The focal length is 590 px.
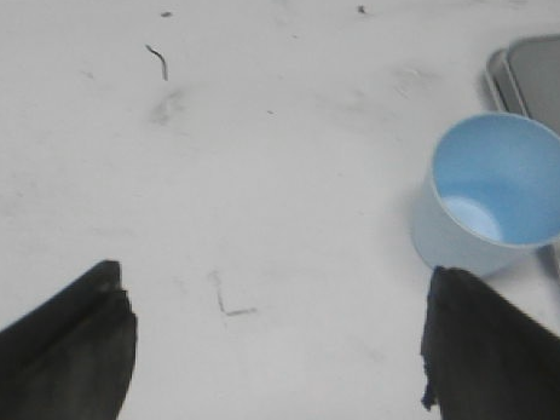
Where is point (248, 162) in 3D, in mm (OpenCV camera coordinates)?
(-20, -30, 381)

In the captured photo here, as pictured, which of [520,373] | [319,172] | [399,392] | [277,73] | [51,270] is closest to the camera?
[520,373]

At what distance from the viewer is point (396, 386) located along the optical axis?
32.7 cm

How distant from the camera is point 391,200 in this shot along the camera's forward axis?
0.375 meters

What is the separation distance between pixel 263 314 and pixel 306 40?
203mm

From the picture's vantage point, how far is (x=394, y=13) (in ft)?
1.437

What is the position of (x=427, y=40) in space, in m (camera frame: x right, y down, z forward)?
(0.108, -0.124, 0.428)

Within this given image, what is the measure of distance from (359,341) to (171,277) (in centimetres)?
11.3

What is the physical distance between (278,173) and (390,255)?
8.6 cm

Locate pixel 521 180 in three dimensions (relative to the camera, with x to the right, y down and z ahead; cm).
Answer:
(13.8, -1.7, 33.8)

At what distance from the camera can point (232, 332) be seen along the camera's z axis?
336 mm

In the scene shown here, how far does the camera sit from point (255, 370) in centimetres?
32.8

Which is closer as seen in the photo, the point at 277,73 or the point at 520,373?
the point at 520,373

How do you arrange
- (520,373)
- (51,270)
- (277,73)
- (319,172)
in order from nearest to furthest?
(520,373), (51,270), (319,172), (277,73)

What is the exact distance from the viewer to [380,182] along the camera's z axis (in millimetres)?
379

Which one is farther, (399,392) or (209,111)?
(209,111)

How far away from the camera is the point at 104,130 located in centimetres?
38.8

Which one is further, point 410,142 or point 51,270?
point 410,142

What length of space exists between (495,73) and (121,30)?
0.262 meters

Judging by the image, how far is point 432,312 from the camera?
116mm

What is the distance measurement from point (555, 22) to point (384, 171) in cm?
18.9

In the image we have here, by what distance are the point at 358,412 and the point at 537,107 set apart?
21.0cm

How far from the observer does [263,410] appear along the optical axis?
0.320m
